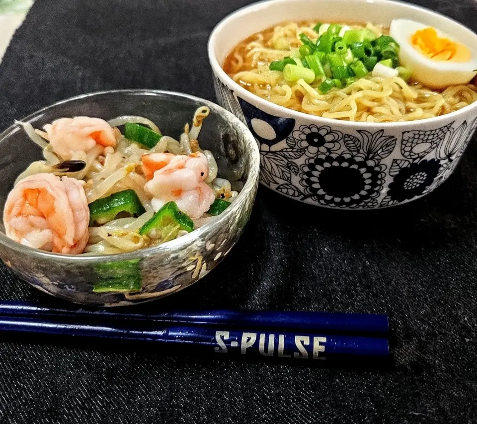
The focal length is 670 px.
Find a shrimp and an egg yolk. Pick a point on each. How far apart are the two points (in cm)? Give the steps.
Shrimp: at (48, 213), depth ≈ 28.5 cm
Egg yolk: at (438, 46), depth ≈ 37.3 cm
Offset across the image ≈ 21.5 cm
Depth offset = 37.3 - 28.5 = 8.8 cm
Total distance = √(offset across the image² + depth offset²) = √(21.5² + 8.8²) = 23.2 cm
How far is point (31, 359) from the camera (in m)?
0.286
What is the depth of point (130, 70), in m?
0.473
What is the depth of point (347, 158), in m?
0.315
